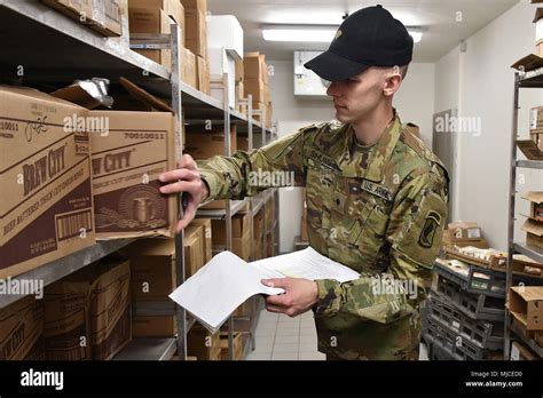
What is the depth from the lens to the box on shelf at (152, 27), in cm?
149.1
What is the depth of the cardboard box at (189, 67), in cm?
187.5
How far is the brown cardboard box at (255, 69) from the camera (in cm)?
405.9
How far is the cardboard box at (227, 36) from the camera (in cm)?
273.6
